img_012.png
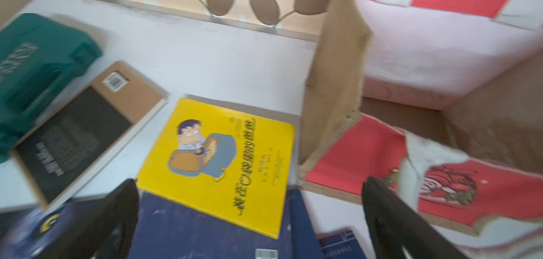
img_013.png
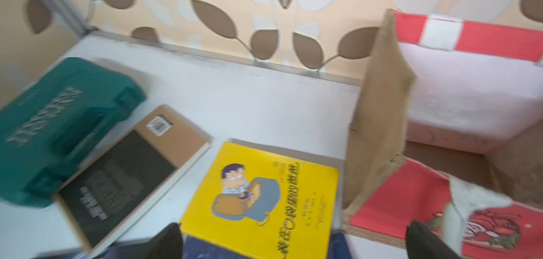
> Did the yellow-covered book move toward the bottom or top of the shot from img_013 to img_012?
Top
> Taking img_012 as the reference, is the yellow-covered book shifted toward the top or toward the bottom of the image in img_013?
Toward the bottom
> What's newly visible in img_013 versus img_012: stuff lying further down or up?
Up
